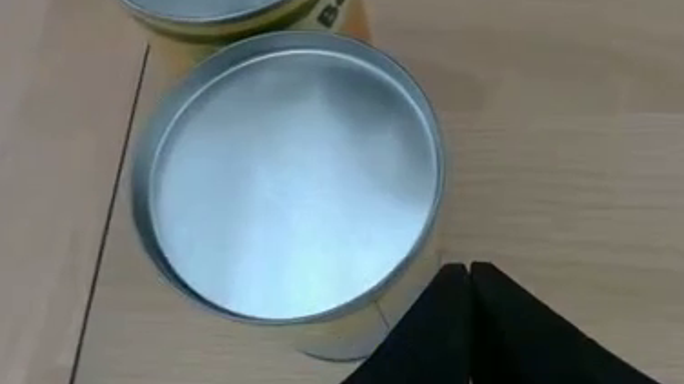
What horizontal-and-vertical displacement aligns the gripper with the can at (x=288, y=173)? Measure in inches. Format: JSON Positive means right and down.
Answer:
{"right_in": -1.4, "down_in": -0.6}
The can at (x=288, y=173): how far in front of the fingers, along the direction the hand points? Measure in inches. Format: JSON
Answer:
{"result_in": 0.8}
